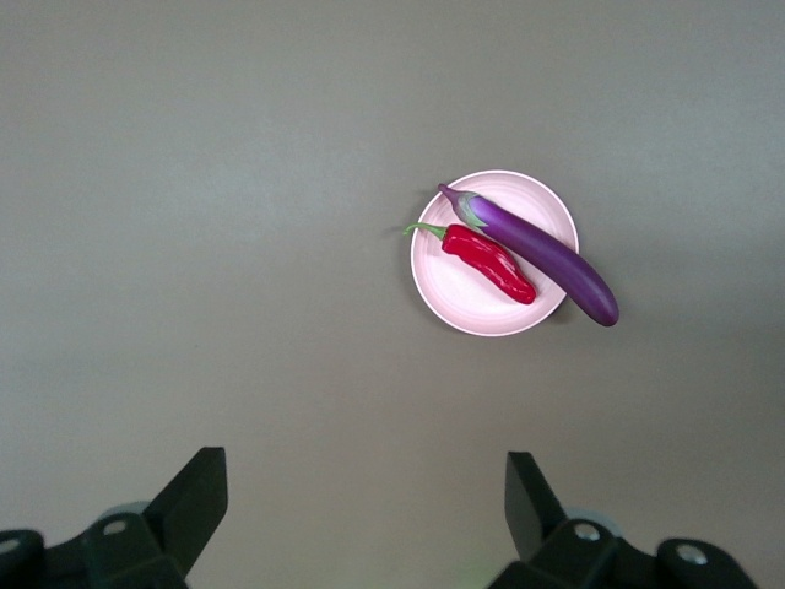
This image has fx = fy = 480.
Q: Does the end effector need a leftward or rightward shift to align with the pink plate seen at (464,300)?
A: Right
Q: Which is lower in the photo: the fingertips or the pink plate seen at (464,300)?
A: The fingertips
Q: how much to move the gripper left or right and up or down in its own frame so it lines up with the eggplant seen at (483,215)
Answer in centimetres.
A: 10.8 centimetres right; 12.4 centimetres up
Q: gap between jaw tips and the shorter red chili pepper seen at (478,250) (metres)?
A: Approximately 0.424 metres
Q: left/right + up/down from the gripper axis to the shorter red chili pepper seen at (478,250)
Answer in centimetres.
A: 10.6 centimetres right; 8.4 centimetres up
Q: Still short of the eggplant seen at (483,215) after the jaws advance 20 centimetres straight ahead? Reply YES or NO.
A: YES
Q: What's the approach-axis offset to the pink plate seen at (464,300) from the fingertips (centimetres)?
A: Approximately 43.5 centimetres
